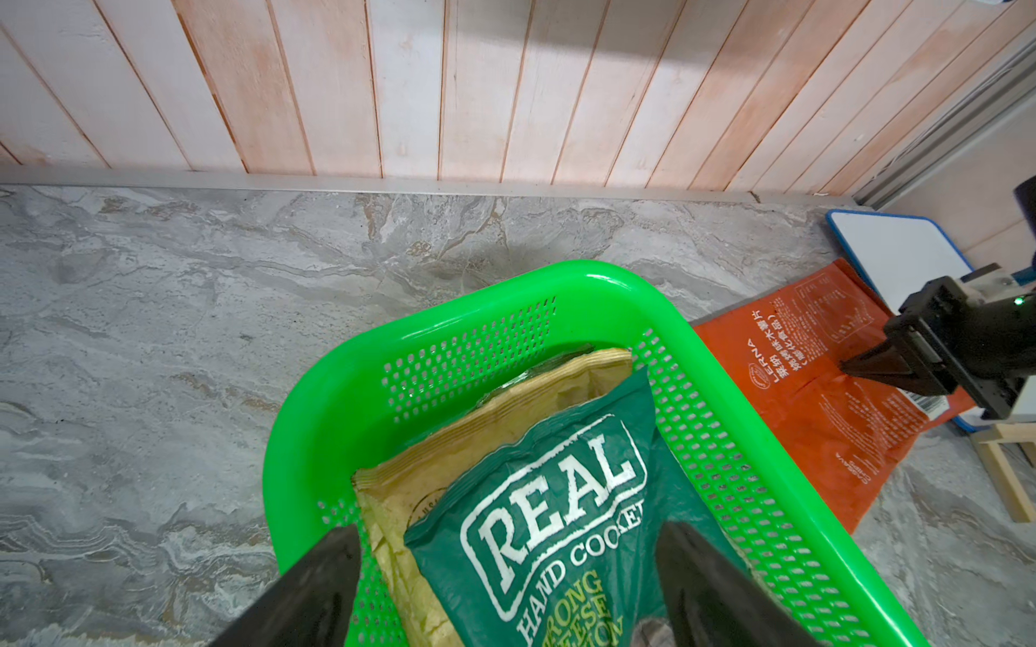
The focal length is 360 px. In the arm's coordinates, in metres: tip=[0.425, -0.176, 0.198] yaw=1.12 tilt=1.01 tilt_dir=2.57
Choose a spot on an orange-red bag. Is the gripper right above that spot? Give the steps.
Orange-red bag: at (847, 425)
Going straight down, the gripper lands at: (469, 546)
Offset right in the picture ≈ 0.366 m
Offset up in the picture ≈ 0.097 m
Picture right, in the arm's axes = (cos(yaw), sin(yaw)) = (cos(1.12), sin(1.12)) = (0.436, 0.900)
Picture up, in the arm's axes = (-sin(yaw), cos(yaw)) = (-0.900, 0.436)
Move = offset right × picture right + offset up × picture up = 0.366 × (0.436, 0.900) + 0.097 × (-0.900, 0.436) = (0.072, 0.372) m
Goal = tip + move = (0.425, -0.176) + (0.072, 0.372) = (0.497, 0.196) m
Distance to move = √(0.072² + 0.372²) = 0.379 m
Lined up (within 0.02 m)? 0.379 ≥ 0.02, so no
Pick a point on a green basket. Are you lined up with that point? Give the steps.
Green basket: at (408, 376)
Going straight down, the gripper lands at: (469, 546)
Offset right in the picture ≈ -0.042 m
Offset up in the picture ≈ 0.087 m
Picture right, in the arm's axes = (cos(yaw), sin(yaw)) = (cos(1.12), sin(1.12)) = (0.436, 0.900)
Picture up, in the arm's axes = (-sin(yaw), cos(yaw)) = (-0.900, 0.436)
Move = offset right × picture right + offset up × picture up = -0.042 × (0.436, 0.900) + 0.087 × (-0.900, 0.436) = (-0.097, 0.000) m
Goal = tip + move = (0.425, -0.176) + (-0.097, 0.000) = (0.328, -0.176) m
Distance to move = √((-0.097)² + 0.000²) = 0.097 m
Lined up (within 0.02 m)? 0.097 ≥ 0.02, so no
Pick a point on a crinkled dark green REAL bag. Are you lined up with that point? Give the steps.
Crinkled dark green REAL bag: at (534, 542)
Going straight down, the gripper lands at: (469, 546)
Offset right in the picture ≈ 0.040 m
Offset up in the picture ≈ 0.003 m
Picture right, in the arm's axes = (cos(yaw), sin(yaw)) = (cos(1.12), sin(1.12)) = (0.436, 0.900)
Picture up, in the arm's axes = (-sin(yaw), cos(yaw)) = (-0.900, 0.436)
Move = offset right × picture right + offset up × picture up = 0.040 × (0.436, 0.900) + 0.003 × (-0.900, 0.436) = (0.015, 0.037) m
Goal = tip + move = (0.425, -0.176) + (0.015, 0.037) = (0.440, -0.139) m
Distance to move = √(0.015² + 0.037²) = 0.040 m
Lined up (within 0.02 m)? 0.040 ≥ 0.02, so no
